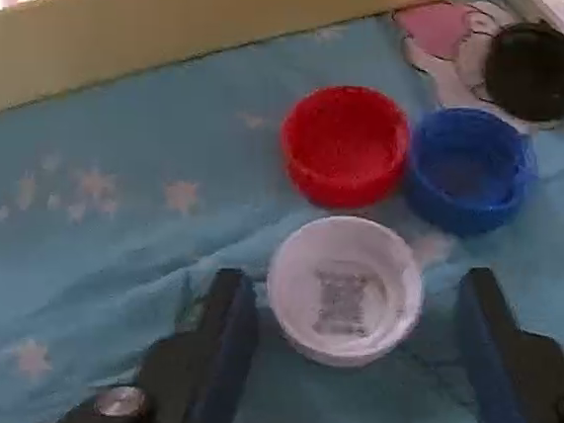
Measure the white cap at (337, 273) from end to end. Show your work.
Real span: about 3.1 cm
Edge pixels: (312, 223), (379, 357)
Apparent span = sqrt((379 - 312)^2 + (357 - 223)^2) = 150 px
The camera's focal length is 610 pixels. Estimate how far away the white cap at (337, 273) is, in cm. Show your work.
Depth = focal length * real span / apparent span = 610 * 3.1 / 150 = 12.6 cm
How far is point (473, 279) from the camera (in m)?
0.107
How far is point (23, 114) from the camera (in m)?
0.151
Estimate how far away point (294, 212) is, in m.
0.139
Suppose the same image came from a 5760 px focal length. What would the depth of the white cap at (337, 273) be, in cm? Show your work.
Depth = focal length * real span / apparent span = 5760 * 3.1 / 150 = 119.0 cm
